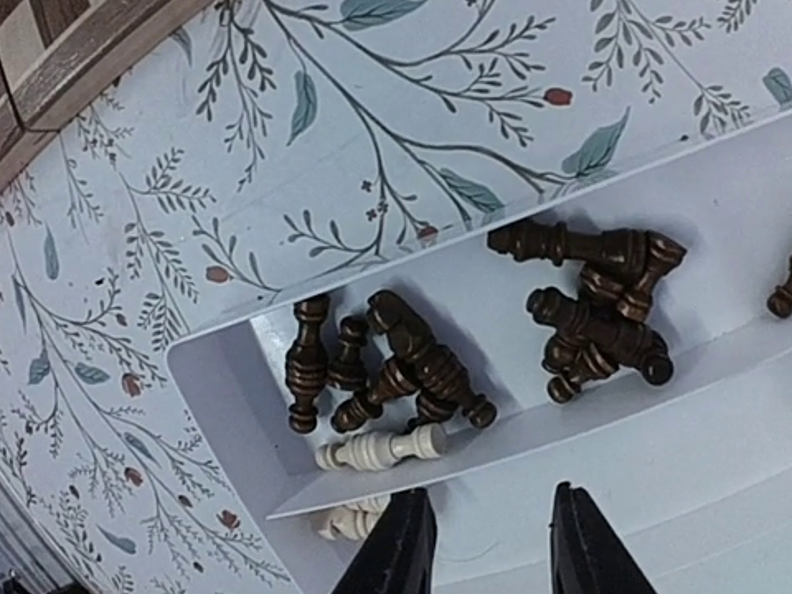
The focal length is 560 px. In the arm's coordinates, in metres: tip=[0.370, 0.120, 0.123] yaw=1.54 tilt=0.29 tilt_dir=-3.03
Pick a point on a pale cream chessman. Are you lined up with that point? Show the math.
Pale cream chessman: at (370, 451)
Going straight down, the gripper lands at: (499, 319)
Offset right in the image ≈ -0.050 m
Offset up in the image ≈ -0.049 m
Image right, in the arm's axes = (cos(yaw), sin(yaw)) = (cos(1.54), sin(1.54)) = (0.031, 1.000)
Image up, in the arm's axes = (-sin(yaw), cos(yaw)) = (-1.000, 0.031)
Move = offset right × image right + offset up × image up = -0.050 × (0.031, 1.000) + (-0.049) × (-1.000, 0.031) = (0.047, -0.052) m
Target = tip + move = (0.370, 0.120) + (0.047, -0.052) = (0.417, 0.068) m
Distance to move = √(0.047² + (-0.052)²) = 0.070 m
Lined up (within 0.02 m)? 0.070 ≥ 0.02, so no
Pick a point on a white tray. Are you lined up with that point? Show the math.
White tray: at (751, 480)
Going straight down, the gripper lands at: (499, 319)
Offset right in the image ≈ 0.113 m
Offset up in the image ≈ -0.084 m
Image right, in the arm's axes = (cos(yaw), sin(yaw)) = (cos(1.54), sin(1.54)) = (0.031, 1.000)
Image up, in the arm's axes = (-sin(yaw), cos(yaw)) = (-1.000, 0.031)
Move = offset right × image right + offset up × image up = 0.113 × (0.031, 1.000) + (-0.084) × (-1.000, 0.031) = (0.088, 0.110) m
Target = tip + move = (0.370, 0.120) + (0.088, 0.110) = (0.458, 0.230) m
Distance to move = √(0.088² + 0.110²) = 0.141 m
Lined up (within 0.02 m)? 0.141 ≥ 0.02, so no
